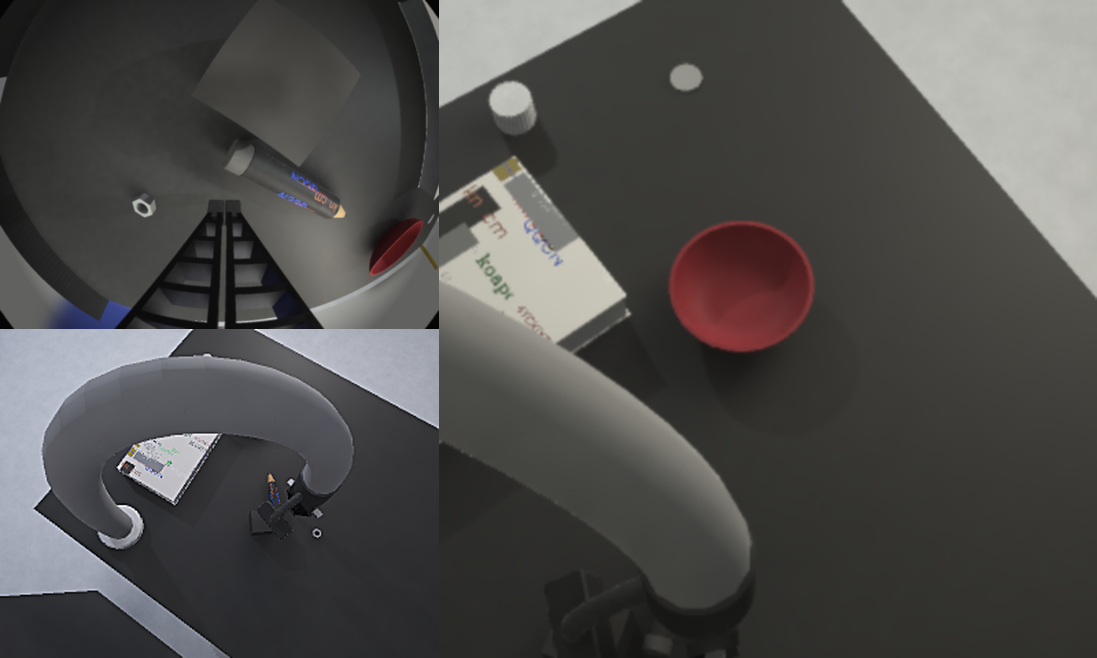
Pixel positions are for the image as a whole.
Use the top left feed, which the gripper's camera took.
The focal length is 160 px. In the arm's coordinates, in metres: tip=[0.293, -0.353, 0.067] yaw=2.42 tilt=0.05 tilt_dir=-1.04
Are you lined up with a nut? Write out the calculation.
Nut: at (143, 208)
Where the gripper would land: (225, 194)
Gap right in the picture: about -0.066 m
Gap up in the picture: about -0.017 m
Picture right, in the arm's axes = (cos(yaw), sin(yaw)) = (cos(2.42), sin(2.42)) = (-0.751, 0.661)
Picture up, in the arm's axes = (-sin(yaw), cos(yaw)) = (-0.661, -0.751)
Move = gap right * picture right + gap up * picture up = -0.066 * (-0.751, 0.661) + (-0.017) * (-0.661, -0.751) = (0.061, -0.031) m
New position = tip + move = (0.293, -0.353) + (0.061, -0.031) = (0.354, -0.384) m
Length of the move = sqrt(0.061^2 + (-0.031)^2) = 0.068 m
Lined up (within 0.02 m)? 0.068 >= 0.02, so no
